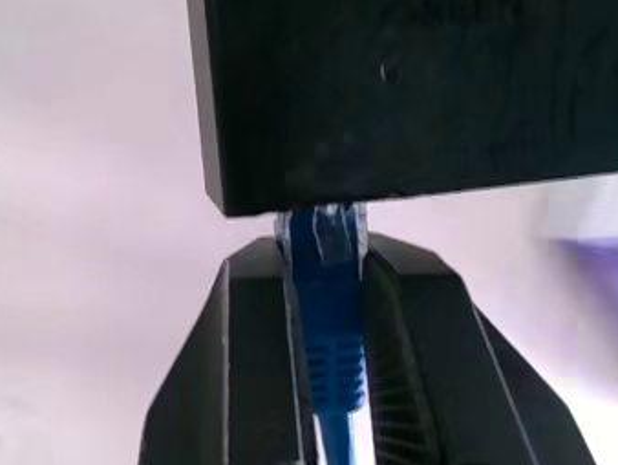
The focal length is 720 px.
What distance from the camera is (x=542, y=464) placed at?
0.06 m

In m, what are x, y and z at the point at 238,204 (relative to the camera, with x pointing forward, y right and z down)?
(0.079, -0.008, -0.003)

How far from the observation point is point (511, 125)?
8.5cm

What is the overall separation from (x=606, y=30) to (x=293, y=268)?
0.04 metres

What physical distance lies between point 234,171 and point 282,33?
0.051 feet

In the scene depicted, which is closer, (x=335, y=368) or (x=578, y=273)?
(x=335, y=368)

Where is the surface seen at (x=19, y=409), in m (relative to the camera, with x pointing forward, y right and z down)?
(0.117, -0.049, 0.030)

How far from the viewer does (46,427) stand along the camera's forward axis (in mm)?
120

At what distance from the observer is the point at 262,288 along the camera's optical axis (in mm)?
85

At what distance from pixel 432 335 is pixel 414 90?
27mm

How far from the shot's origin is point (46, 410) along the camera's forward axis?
4.72 inches

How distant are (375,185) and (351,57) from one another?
1.4 centimetres

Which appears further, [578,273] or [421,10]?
[578,273]

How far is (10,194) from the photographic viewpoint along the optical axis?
11.7 centimetres

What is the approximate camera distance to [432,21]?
81 mm

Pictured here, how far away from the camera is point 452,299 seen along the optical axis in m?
0.08

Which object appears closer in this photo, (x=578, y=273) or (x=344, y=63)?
(x=344, y=63)
